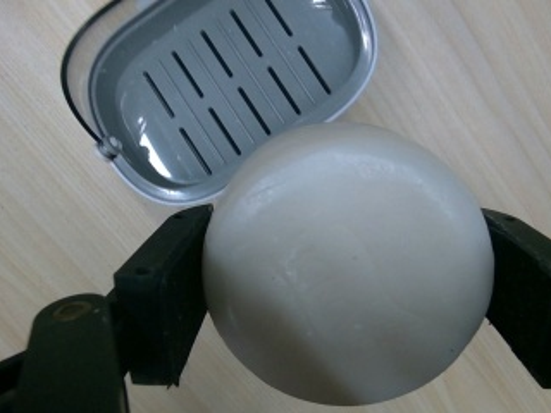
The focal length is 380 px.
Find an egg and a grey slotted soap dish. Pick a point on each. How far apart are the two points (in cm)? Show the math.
Egg: at (348, 255), depth: about 7.5 cm
Grey slotted soap dish: at (195, 74), depth: about 19.9 cm
Gap across the image: about 10.5 cm
Depth gap = 19.9 - 7.5 = 12.4 cm
Straight-line distance = sqrt(gap across the image^2 + depth gap^2) = sqrt(10.5^2 + 12.4^2) = 16.2 cm
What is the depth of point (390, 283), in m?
0.076
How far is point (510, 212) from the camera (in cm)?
22.6
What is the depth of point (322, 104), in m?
0.206
